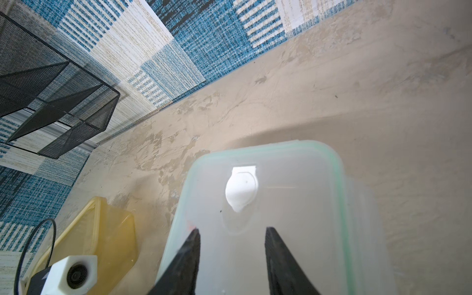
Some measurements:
- camera range to the amber box @ (107,230): 0.244 m.
- the amber box @ (107,230) lateral side: Left.
